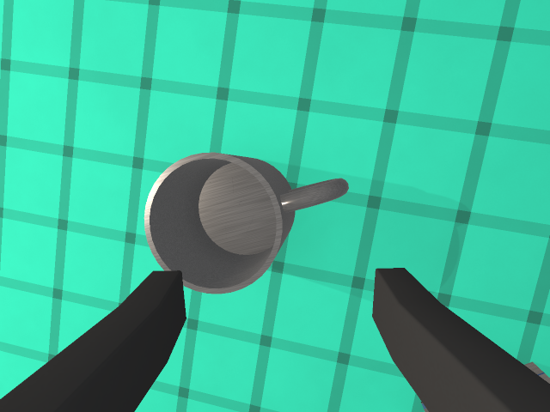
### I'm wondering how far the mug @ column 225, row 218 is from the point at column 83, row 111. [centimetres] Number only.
13.7

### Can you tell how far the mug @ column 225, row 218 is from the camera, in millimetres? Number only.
248

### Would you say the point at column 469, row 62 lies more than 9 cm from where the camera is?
Yes.

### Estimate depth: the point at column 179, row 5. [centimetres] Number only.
24.1

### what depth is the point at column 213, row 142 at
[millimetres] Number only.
248

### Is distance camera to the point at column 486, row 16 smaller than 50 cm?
Yes.

